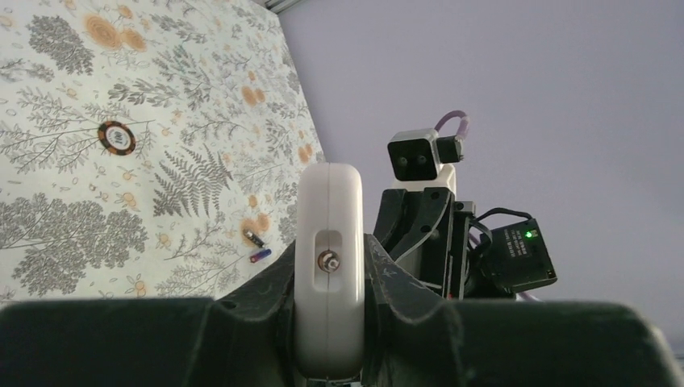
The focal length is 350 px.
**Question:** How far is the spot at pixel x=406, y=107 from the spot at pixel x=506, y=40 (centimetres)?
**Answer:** Straight line: 24.5 cm.

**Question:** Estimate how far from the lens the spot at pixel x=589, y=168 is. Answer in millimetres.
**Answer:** Roughly 703 mm from the viewpoint.

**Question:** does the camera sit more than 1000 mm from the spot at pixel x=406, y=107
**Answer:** nope

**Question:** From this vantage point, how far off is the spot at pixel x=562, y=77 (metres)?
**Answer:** 0.693 m.

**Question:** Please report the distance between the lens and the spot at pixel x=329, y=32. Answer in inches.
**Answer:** Close to 33.4 in.

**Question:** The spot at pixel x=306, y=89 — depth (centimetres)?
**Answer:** Approximately 89.6 cm.

